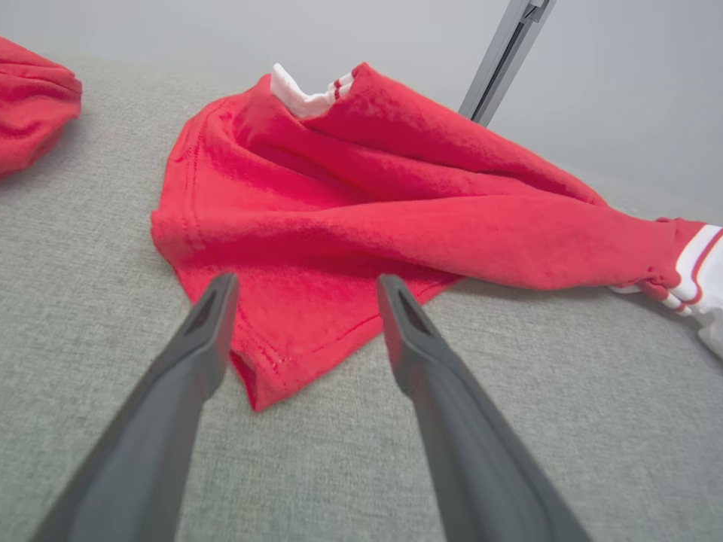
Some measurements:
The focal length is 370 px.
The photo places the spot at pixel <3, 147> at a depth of 150 mm.
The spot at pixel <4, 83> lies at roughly 163 mm from the camera.
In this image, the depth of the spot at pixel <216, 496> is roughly 112 mm.
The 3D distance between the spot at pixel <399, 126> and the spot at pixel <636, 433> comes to 180 mm.
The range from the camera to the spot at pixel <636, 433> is 176 mm.
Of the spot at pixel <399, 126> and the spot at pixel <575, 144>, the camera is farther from the spot at pixel <575, 144>.
